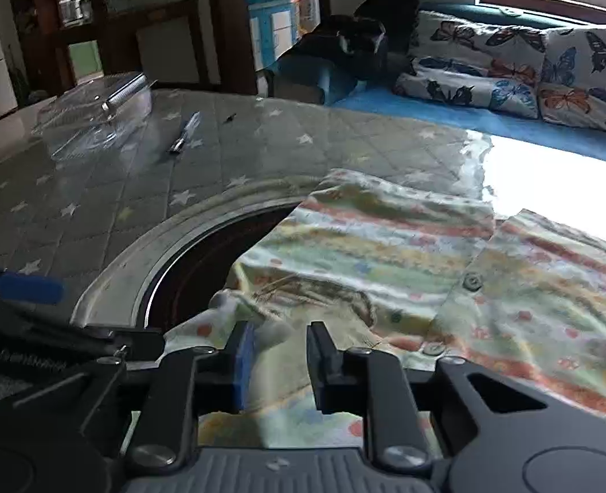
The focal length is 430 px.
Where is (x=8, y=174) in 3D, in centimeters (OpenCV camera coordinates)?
(-43.3, -10.3, 51.5)

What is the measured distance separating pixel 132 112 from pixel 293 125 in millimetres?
242

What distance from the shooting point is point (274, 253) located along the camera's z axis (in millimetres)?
329

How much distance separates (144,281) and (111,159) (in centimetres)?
27.1

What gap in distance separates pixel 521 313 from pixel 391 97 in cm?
151.9

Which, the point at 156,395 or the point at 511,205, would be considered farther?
the point at 511,205

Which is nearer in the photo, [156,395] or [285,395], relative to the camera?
[156,395]

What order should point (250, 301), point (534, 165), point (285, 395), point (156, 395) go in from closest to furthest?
point (156, 395)
point (285, 395)
point (250, 301)
point (534, 165)

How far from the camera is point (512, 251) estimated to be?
0.982 feet

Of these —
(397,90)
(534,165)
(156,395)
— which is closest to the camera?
(156,395)

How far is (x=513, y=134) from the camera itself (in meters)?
1.286

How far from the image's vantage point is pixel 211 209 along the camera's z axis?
1.286ft

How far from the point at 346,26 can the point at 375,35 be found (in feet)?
0.434

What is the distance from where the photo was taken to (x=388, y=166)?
17.20 inches

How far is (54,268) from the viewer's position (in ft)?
1.079

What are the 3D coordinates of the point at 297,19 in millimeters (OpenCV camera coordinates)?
(-31, -2084, 3549)

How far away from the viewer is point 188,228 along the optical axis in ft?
1.218

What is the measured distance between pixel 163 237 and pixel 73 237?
0.098m

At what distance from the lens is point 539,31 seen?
140.4 cm

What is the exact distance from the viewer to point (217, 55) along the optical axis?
2.624m

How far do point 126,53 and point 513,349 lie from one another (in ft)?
11.035

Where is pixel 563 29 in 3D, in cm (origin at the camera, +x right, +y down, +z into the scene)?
(109.0, -86.7, 134.4)

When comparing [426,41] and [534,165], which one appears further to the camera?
[426,41]
